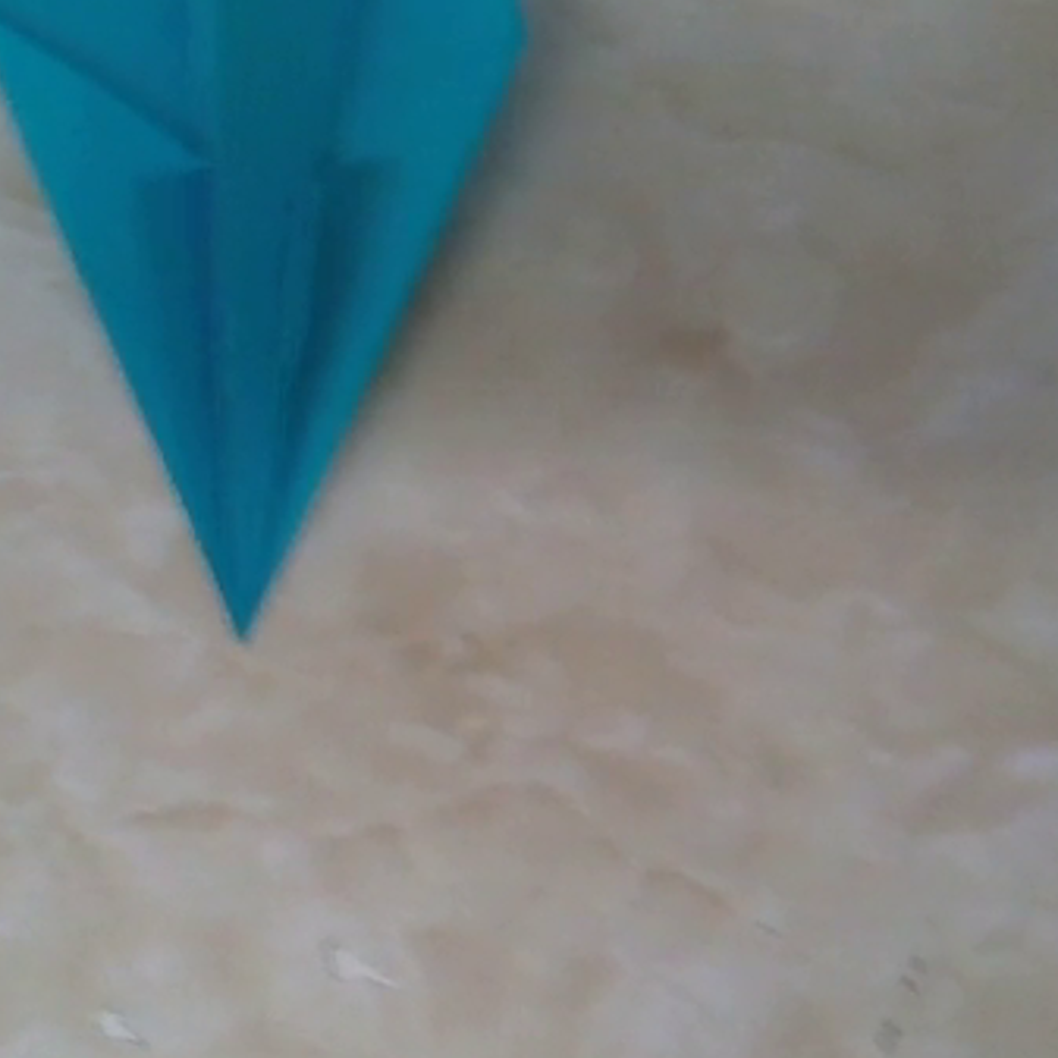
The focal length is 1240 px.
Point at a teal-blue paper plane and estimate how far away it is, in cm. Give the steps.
Location: (255, 76)
Edge pixels: (83, 281), (495, 111)
Size in pixels = sqrt((495 - 83)^2 + (281 - 111)^2) = 446 px
Actual size ≈ 9.1 cm
Distance from the camera = focal length * actual size / size in pixels = 1240 * 9.1 / 446 = 25.3 cm
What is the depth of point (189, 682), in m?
0.266
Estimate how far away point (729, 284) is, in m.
0.271
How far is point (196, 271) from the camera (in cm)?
25.6
